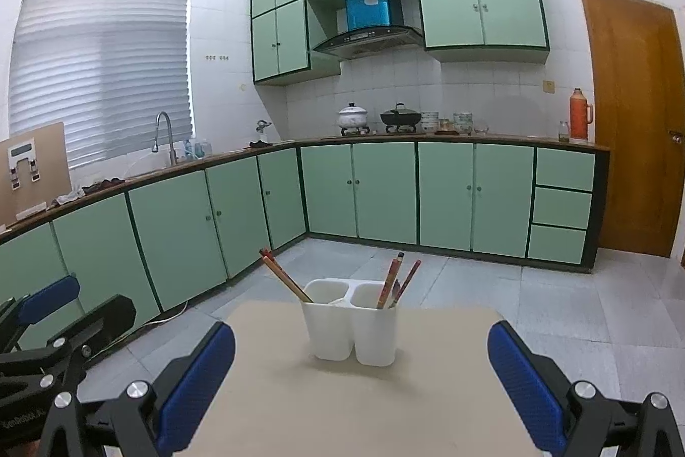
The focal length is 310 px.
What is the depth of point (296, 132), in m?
2.826
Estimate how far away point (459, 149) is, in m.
1.697
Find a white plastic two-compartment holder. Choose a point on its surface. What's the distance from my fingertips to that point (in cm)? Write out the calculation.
Where the fingertips would meet: pixel (365, 326), depth ≈ 12.9 cm
White plastic two-compartment holder: pixel (342, 318), depth ≈ 44.9 cm
Ahead = object depth - fingertip depth = 44.9 - 12.9 = 32.0 cm
Right of the fingertips ≈ -3.2 cm
Down from the fingertips ≈ 7.9 cm
Distance = √(ahead² + right² + down²) = √(32.0² + (-3.2)² + 7.9²) = 33.1 cm
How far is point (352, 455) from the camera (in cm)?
31.6
